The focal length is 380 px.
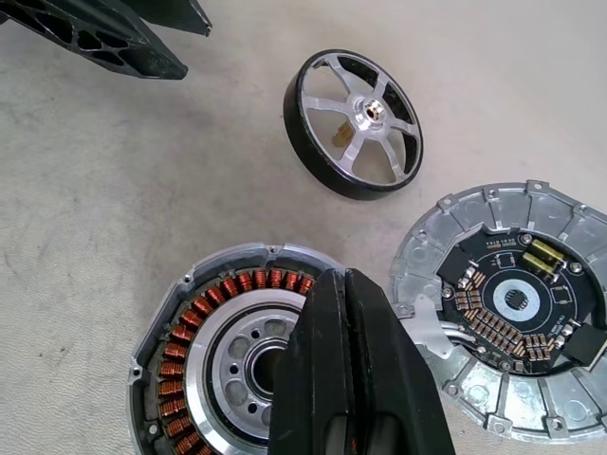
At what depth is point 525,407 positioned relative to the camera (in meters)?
0.120

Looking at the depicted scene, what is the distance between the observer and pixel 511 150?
0.263 meters

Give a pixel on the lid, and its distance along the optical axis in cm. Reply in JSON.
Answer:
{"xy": [512, 303], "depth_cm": 13.5}

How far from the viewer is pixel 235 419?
117mm

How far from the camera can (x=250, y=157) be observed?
19.9cm

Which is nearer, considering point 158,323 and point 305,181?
point 158,323

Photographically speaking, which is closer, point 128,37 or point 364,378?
point 364,378

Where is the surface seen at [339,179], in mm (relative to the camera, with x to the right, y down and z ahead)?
(19, -22, 180)

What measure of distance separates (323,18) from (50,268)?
0.251 m

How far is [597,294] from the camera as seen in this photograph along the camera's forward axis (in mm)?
129

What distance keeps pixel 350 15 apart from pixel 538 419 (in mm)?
293

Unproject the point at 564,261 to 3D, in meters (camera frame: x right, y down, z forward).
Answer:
(0.097, 0.013, 0.136)

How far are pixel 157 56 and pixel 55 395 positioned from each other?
0.439 ft

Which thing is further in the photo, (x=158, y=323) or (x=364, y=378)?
(x=158, y=323)

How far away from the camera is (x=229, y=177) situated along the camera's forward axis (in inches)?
7.45

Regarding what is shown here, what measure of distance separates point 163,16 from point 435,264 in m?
0.182

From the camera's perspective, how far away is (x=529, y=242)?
14.1 cm

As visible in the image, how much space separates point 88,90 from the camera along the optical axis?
0.633 feet
